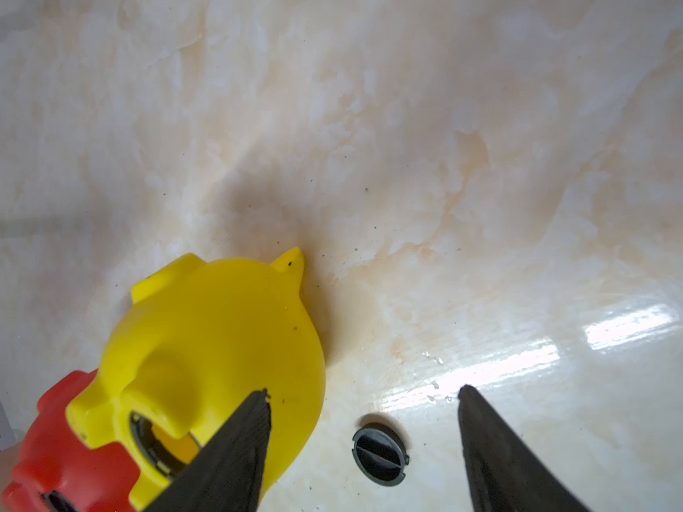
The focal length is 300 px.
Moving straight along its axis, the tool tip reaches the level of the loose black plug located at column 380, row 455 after 0.051 m.
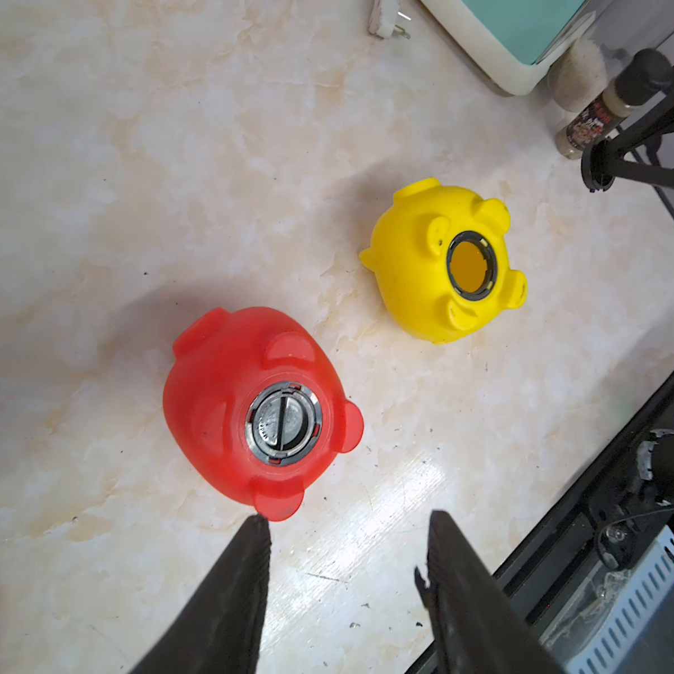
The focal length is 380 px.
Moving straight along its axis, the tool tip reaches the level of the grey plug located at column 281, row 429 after 0.105 m.
